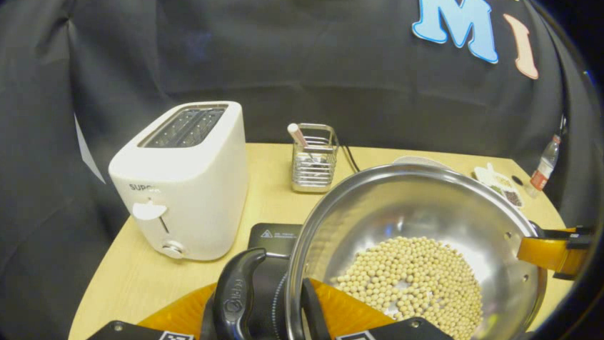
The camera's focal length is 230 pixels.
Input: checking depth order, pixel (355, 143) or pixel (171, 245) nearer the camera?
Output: Pixel (171, 245)
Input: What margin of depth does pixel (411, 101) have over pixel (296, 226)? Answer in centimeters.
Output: 28.2 centimetres
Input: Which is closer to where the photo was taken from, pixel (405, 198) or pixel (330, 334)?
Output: Pixel (330, 334)
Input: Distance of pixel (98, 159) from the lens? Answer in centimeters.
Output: 52.6 centimetres
